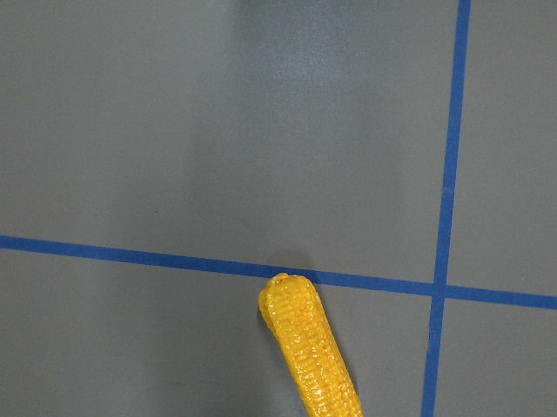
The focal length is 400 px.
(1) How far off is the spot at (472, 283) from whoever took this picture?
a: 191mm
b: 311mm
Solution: b
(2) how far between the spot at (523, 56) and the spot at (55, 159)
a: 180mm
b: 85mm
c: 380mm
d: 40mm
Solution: c
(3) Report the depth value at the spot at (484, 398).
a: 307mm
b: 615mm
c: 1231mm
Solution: a
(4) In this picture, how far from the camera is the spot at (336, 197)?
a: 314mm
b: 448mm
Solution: a
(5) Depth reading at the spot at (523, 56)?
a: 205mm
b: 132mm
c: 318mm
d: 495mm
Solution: c
